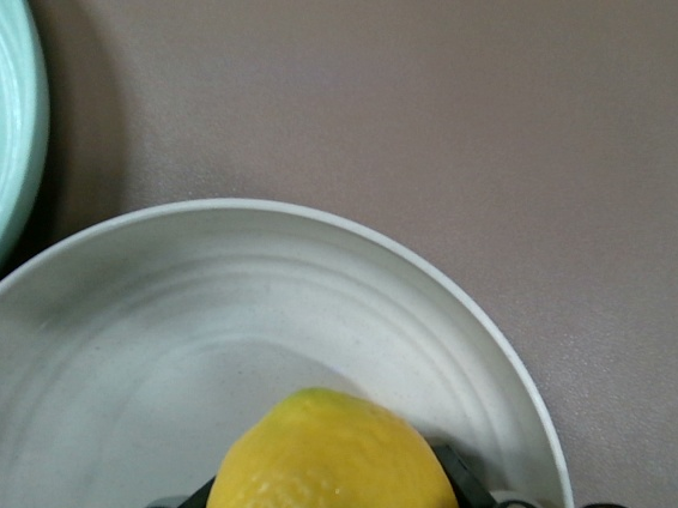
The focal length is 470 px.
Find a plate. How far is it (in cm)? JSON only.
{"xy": [153, 332], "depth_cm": 15.0}
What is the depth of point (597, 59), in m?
0.163
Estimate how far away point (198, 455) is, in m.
0.150
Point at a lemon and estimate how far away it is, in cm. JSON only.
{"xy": [332, 488], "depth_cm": 9.3}
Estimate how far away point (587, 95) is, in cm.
16.2
